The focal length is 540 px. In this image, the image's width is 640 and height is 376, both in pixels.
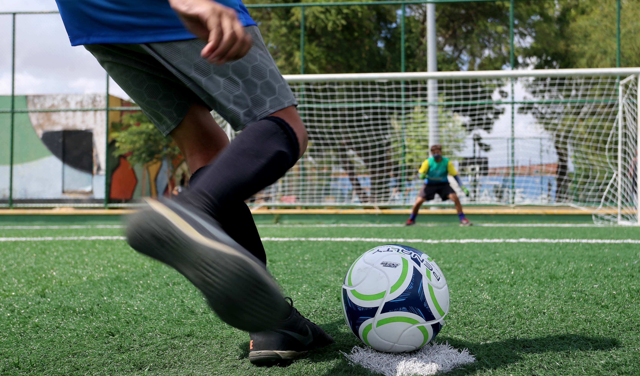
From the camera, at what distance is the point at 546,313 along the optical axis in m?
2.23

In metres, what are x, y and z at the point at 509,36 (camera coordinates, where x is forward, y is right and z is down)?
(12.49, 4.44, -3.54)

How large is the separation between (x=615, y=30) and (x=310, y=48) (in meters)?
7.54

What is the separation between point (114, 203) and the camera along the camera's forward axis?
14.5m

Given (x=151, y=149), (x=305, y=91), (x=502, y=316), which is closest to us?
(x=502, y=316)

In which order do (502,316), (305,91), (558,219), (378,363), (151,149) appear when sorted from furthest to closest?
(151,149), (305,91), (558,219), (502,316), (378,363)

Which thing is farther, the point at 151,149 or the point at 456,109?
the point at 151,149

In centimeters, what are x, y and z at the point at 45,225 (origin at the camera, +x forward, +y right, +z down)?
(1076, -528, 72)

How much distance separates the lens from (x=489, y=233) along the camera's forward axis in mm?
6359

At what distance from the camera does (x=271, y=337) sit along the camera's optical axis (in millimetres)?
1710

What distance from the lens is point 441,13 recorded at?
14172 millimetres

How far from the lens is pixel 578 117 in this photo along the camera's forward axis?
10.5 m

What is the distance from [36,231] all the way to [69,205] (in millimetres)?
5537

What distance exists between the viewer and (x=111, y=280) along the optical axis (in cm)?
335

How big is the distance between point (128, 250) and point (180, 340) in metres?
3.11

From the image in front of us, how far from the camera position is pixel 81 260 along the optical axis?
14.3ft

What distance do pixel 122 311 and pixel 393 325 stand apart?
135 centimetres

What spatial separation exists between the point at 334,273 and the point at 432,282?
1624mm

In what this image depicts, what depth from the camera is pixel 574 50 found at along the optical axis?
13923 millimetres

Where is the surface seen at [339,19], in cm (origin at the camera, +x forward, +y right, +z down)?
(1292, 47, -403)

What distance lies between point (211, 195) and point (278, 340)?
0.70 metres

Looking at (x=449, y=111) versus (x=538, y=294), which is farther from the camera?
(x=449, y=111)

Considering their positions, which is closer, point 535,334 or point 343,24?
point 535,334
